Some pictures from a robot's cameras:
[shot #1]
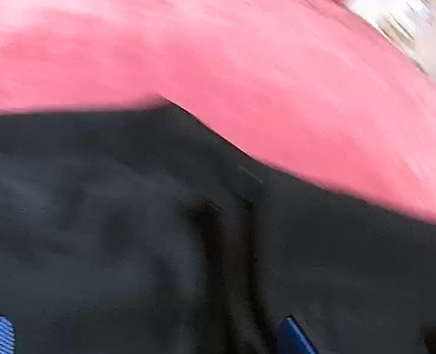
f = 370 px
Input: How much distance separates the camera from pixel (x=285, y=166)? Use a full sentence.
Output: The range from the camera to pixel (x=285, y=166) is 0.286 meters.
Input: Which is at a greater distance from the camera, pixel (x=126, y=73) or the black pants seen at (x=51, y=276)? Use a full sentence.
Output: Comparing how far pixel (x=126, y=73) and the black pants seen at (x=51, y=276) are from the camera, the farther is pixel (x=126, y=73).
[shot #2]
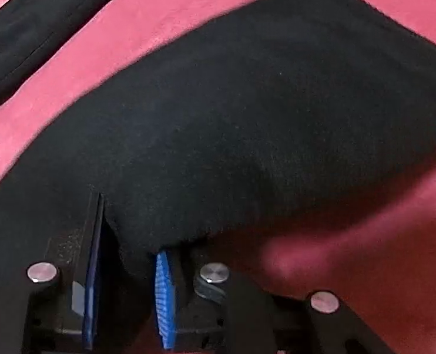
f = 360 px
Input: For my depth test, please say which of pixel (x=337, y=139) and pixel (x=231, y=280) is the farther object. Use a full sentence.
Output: Measured from the camera, the farther of pixel (x=337, y=139) and pixel (x=231, y=280) is pixel (x=337, y=139).
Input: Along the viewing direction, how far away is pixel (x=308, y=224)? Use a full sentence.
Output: The distance from the camera to pixel (x=308, y=224) is 0.155 meters.
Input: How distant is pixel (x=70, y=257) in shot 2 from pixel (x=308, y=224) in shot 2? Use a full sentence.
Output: The distance from pixel (x=308, y=224) in shot 2 to pixel (x=70, y=257) in shot 2 is 0.104 meters.
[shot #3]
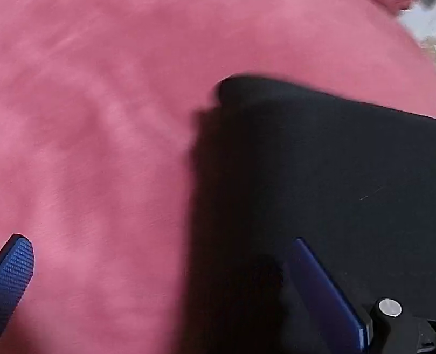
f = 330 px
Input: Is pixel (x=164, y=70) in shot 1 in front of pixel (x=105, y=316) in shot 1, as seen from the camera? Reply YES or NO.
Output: NO
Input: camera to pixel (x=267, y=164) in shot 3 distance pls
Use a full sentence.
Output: Measured from the camera, pixel (x=267, y=164) in shot 3 is 0.178 meters away.
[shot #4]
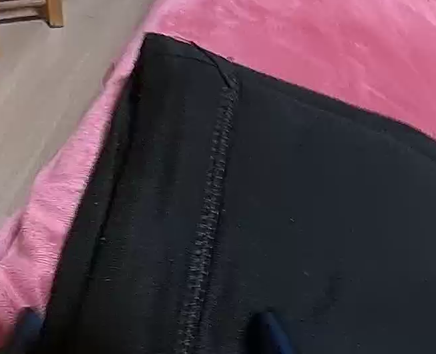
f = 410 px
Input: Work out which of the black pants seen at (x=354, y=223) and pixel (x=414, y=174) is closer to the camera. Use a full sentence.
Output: Of the black pants seen at (x=354, y=223) and pixel (x=414, y=174), the one in front from the camera's view is the black pants seen at (x=354, y=223).
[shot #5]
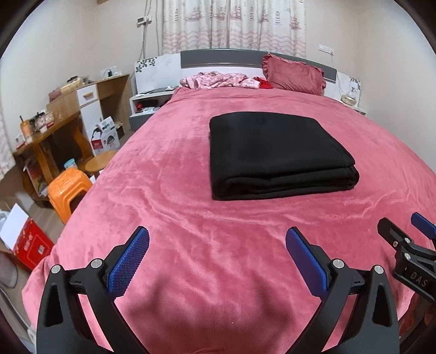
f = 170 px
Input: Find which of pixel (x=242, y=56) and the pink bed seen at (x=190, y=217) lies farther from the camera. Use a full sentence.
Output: Measured from the camera, the farther of pixel (x=242, y=56) and the pink bed seen at (x=190, y=217) is pixel (x=242, y=56).
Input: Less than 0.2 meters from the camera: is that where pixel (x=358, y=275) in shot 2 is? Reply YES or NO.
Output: YES
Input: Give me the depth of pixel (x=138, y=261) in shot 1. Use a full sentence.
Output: Along the camera's viewing axis, pixel (x=138, y=261) in shot 1 is 0.155 meters out.
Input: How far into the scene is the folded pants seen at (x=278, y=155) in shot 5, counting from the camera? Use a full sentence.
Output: The folded pants seen at (x=278, y=155) in shot 5 has a depth from the camera of 0.259 meters.
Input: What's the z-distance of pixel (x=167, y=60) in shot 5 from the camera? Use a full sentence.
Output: Pixel (x=167, y=60) in shot 5 is at a depth of 1.370 meters.
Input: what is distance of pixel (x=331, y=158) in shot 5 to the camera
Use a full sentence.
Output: Along the camera's viewing axis, pixel (x=331, y=158) in shot 5 is 0.247 meters out.
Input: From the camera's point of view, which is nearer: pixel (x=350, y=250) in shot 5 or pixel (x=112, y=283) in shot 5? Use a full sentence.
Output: Comparing pixel (x=350, y=250) in shot 5 and pixel (x=112, y=283) in shot 5, the smaller distance from the camera belongs to pixel (x=112, y=283) in shot 5.
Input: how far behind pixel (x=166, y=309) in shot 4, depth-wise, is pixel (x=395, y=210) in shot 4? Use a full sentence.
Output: Pixel (x=395, y=210) in shot 4 is more remote from the camera than pixel (x=166, y=309) in shot 4 by 0.049 meters.
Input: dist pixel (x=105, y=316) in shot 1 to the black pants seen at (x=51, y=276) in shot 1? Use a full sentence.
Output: The Euclidean distance from pixel (x=105, y=316) in shot 1 to the black pants seen at (x=51, y=276) in shot 1 measures 0.027 meters.
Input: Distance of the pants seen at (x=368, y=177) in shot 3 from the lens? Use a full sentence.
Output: Measured from the camera, the pants seen at (x=368, y=177) in shot 3 is 0.175 meters away.
